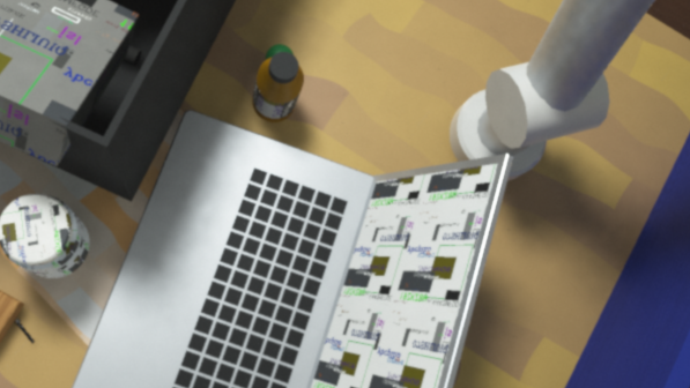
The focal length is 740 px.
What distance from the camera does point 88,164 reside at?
2.261 ft

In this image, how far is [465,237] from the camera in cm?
66.2

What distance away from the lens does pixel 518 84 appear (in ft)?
2.33

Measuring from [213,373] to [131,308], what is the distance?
0.11 meters

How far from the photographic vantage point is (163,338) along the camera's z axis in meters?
0.76

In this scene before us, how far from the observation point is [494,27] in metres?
0.92

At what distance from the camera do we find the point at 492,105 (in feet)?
2.52

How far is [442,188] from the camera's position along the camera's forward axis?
720 millimetres

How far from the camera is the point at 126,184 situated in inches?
28.48

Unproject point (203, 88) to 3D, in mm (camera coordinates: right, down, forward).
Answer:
(-163, -122, 836)

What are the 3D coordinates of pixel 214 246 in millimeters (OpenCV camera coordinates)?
(-141, 57, 788)

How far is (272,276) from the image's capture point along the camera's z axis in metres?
0.79

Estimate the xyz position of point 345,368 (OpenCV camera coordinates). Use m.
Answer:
(-0.001, 0.171, 0.731)

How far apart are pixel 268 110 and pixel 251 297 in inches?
8.04
